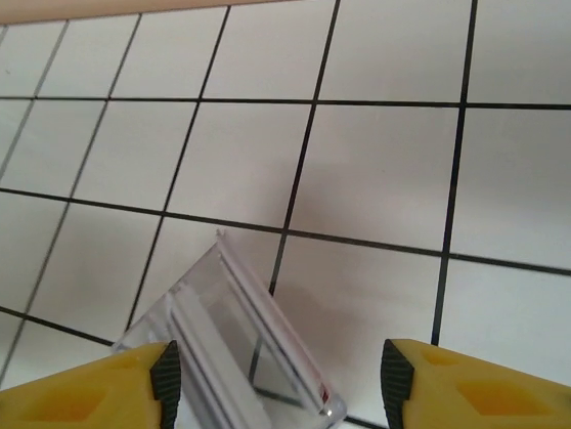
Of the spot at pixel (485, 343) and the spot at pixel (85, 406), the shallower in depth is the spot at pixel (85, 406).
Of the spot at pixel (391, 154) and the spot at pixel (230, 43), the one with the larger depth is the spot at pixel (230, 43).
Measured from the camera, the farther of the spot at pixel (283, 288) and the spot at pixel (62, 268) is the spot at pixel (62, 268).
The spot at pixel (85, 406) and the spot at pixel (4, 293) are 32.9 cm apart.
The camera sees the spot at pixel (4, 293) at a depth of 32.8 cm.
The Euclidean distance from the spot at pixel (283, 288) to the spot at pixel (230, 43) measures 21.4 cm.
